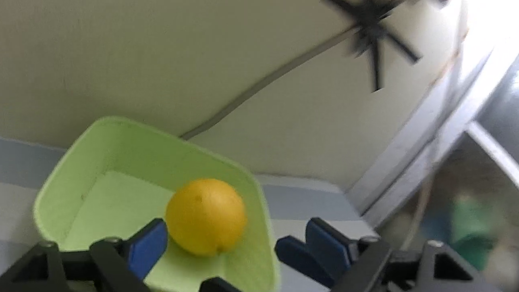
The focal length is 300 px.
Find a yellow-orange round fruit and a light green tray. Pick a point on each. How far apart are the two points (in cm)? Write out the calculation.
Yellow-orange round fruit: pixel (206, 216), depth ≈ 22.4 cm
Light green tray: pixel (73, 184), depth ≈ 20.9 cm
Difference in the image plane ≈ 10.8 cm
Depth difference = 22.4 − 20.9 = 1.5 cm
Straight-line distance = √(difference in the image plane² + depth difference²) = √(10.8² + 1.5²) = 10.9 cm
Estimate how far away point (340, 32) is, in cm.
32.2
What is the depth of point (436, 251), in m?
0.081
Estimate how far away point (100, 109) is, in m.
0.271
